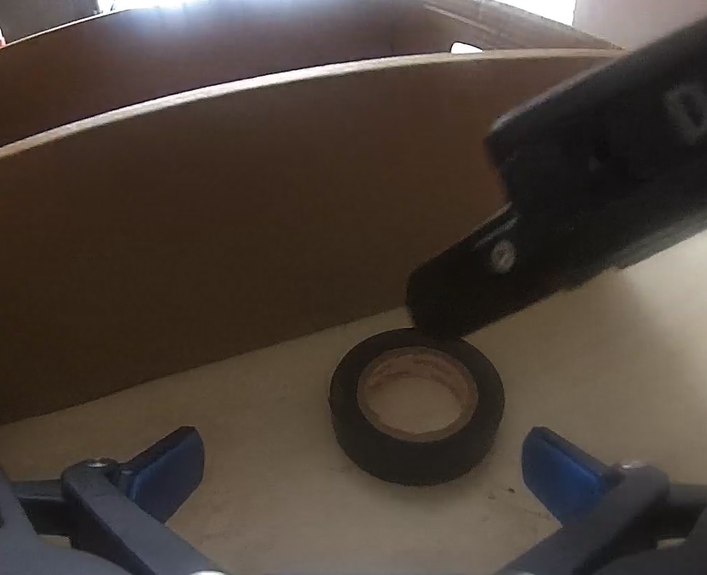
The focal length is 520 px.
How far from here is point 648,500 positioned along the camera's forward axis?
0.076m

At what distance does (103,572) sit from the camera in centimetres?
5.8

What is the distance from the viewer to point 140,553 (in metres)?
0.065

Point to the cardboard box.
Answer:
(147, 266)

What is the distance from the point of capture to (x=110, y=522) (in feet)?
0.240
